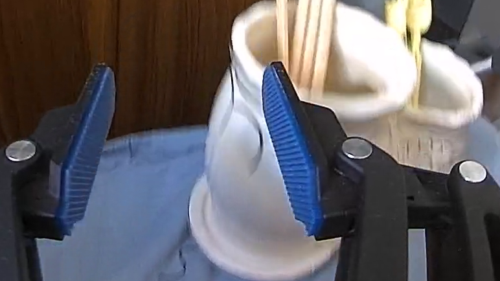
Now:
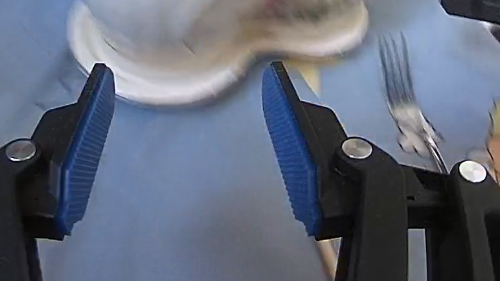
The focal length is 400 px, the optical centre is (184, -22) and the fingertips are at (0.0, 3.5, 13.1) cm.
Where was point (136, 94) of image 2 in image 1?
[247, 270]
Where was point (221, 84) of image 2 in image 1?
[319, 263]
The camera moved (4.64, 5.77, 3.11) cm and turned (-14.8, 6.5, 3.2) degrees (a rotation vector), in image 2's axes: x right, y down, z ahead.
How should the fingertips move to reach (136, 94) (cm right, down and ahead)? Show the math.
In image 1: (247, 270)
Lens distortion: too large to triangulate
Depth by eye ~ 18.8 cm
Right of the camera ~ -2.4 cm
Down from the camera ~ 5.7 cm
Offset = (right, down, depth) - fingertips = (-2.4, 5.7, 18.8) - (0.0, 3.5, 13.1) = (-2.4, 2.2, 5.7) cm
If I closed now, would that point be between the fingertips? no
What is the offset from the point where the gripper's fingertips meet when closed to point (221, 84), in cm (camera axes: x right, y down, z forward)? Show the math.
In image 1: (319, 263)
Lens distortion: too large to triangulate
Depth by eye ~ 19.7 cm
Right of the camera ~ 1.9 cm
Down from the camera ~ 5.4 cm
Offset = (right, down, depth) - fingertips = (1.9, 5.4, 19.7) - (0.0, 3.5, 13.1) = (1.9, 1.9, 6.6) cm
If I closed now, would that point be between the fingertips? no
